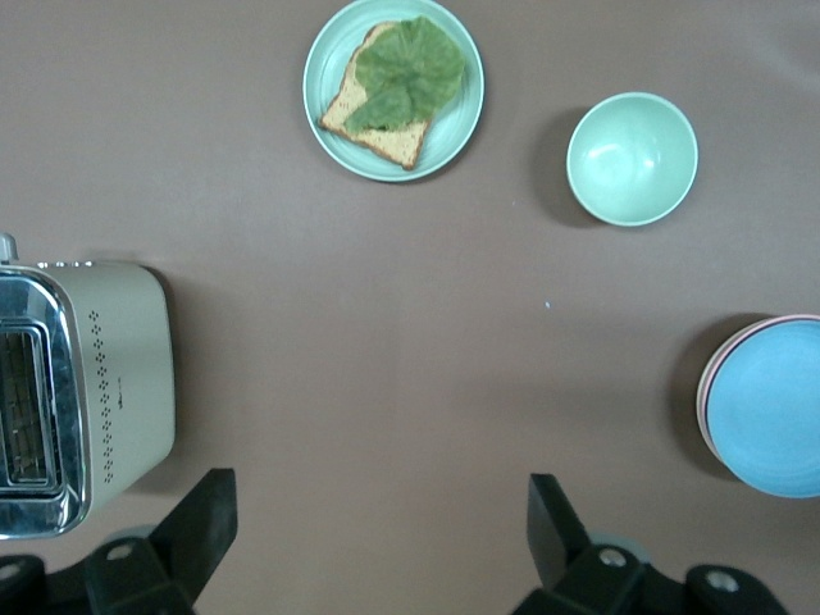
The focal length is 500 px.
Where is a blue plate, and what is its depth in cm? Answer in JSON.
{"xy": [342, 32], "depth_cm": 54.8}
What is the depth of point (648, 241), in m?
0.57
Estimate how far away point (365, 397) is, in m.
0.60
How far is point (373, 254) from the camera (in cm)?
58.5
